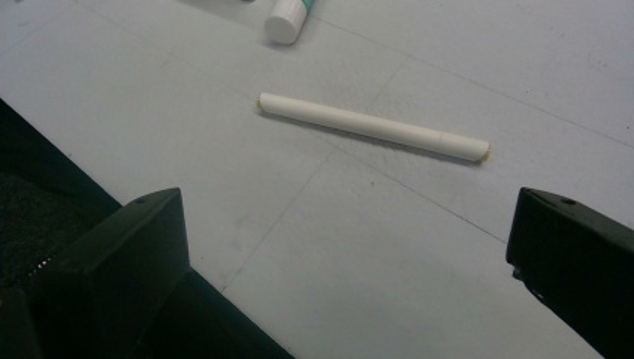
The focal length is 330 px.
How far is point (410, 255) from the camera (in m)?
0.175
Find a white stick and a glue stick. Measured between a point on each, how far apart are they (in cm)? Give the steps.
White stick: pixel (446, 144), depth ≈ 19.1 cm
Glue stick: pixel (284, 21), depth ≈ 23.4 cm
Difference in the image plane ≈ 13.6 cm
Depth difference = 23.4 - 19.1 = 4.3 cm
Total distance = sqrt(difference in the image plane^2 + depth difference^2) = sqrt(13.6^2 + 4.3^2) = 14.3 cm
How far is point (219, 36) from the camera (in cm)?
26.7
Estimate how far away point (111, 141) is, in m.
0.232
